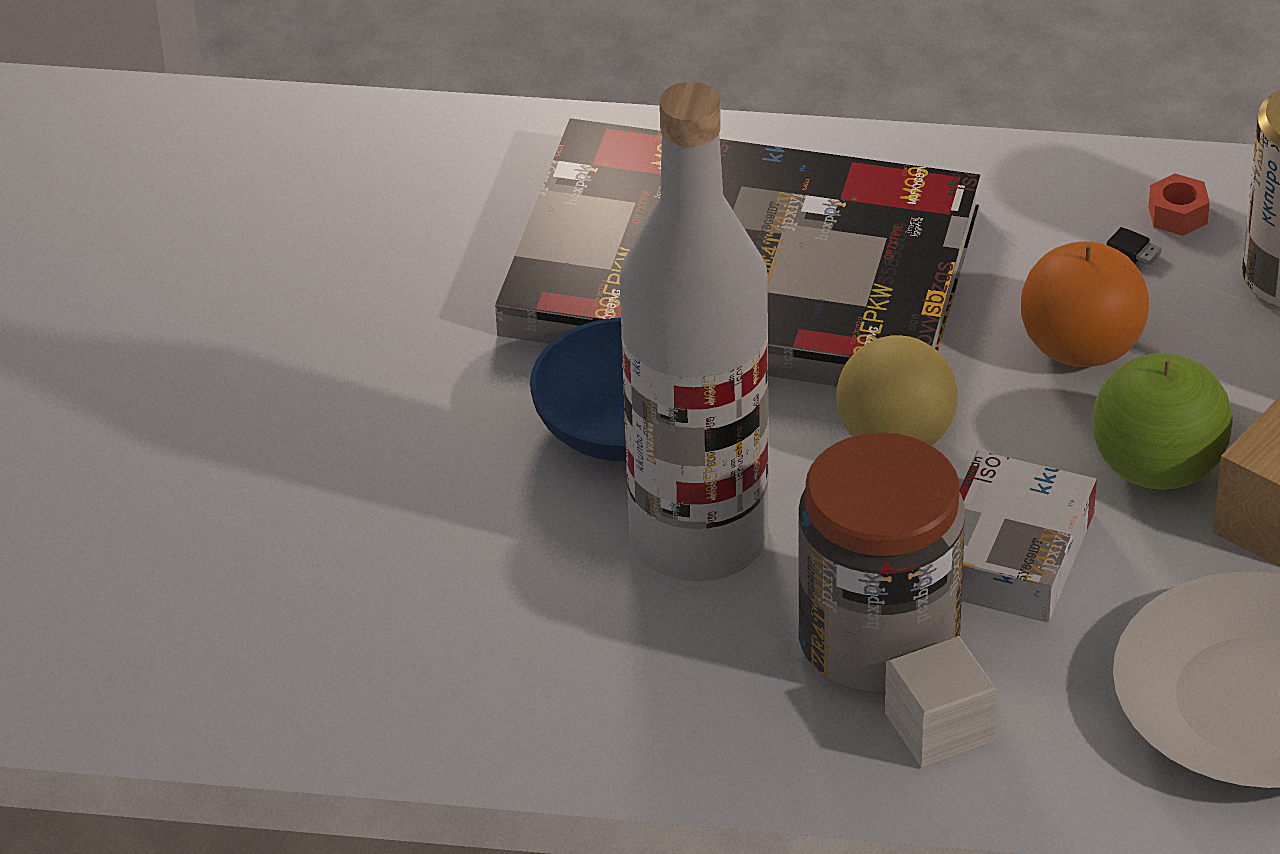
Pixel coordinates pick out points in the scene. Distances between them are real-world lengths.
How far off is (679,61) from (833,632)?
197.9 centimetres

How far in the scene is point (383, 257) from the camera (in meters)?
2.39

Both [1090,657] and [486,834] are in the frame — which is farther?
[1090,657]

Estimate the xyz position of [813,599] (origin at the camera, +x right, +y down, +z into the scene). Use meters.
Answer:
(0.089, 0.089, 2.101)

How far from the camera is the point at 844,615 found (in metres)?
2.09

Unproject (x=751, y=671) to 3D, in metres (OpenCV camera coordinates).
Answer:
(0.059, 0.129, 2.143)

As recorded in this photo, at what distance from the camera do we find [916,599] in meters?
2.08

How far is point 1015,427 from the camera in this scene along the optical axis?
2272 millimetres

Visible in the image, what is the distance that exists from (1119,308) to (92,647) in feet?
1.95

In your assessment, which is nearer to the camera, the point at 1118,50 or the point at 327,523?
the point at 327,523

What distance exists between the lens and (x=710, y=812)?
2.07 m

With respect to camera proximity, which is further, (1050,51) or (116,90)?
(1050,51)

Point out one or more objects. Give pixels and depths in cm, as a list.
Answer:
- jar [878, 556]: 205.9 cm
- ball [897, 390]: 221.0 cm

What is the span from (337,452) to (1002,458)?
370 mm

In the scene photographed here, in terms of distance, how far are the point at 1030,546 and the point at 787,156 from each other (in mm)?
351

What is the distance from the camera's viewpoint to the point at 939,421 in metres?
2.22

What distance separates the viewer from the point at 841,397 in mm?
2232

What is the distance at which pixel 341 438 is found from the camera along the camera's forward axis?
7.475 ft
